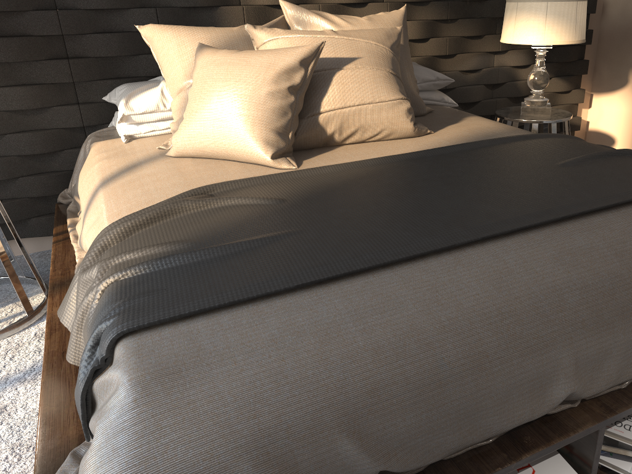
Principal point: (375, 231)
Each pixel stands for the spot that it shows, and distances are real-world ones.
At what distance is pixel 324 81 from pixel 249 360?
4.12ft

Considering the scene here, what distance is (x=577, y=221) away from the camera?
138 centimetres

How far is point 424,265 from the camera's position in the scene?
1.18m

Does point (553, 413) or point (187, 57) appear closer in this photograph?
point (553, 413)

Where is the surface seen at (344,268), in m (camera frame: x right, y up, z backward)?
(-0.07, -0.08, -1.13)

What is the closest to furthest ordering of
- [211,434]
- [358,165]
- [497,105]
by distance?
[211,434], [358,165], [497,105]

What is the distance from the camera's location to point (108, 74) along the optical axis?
2500 millimetres

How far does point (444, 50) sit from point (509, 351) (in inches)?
99.9

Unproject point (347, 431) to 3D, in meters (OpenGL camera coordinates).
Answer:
(-0.05, -0.34, -0.92)

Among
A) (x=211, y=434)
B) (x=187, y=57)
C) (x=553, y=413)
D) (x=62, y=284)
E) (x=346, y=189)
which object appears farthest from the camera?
(x=187, y=57)

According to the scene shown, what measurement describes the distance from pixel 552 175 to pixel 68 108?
2.12 metres

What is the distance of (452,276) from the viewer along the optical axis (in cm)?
115

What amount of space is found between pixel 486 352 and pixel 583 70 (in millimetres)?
3313

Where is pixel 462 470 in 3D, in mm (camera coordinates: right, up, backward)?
(171, -473, -1075)

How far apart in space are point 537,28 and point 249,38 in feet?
5.09

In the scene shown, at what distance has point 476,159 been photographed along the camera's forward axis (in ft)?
5.76

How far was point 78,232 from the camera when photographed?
2042 millimetres

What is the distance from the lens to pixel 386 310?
105 cm

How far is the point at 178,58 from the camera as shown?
6.77ft

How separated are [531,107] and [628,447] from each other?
7.33 feet

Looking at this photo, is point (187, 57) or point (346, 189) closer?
point (346, 189)

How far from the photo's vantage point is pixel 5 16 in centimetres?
226

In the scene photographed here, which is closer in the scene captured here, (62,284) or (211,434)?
(211,434)
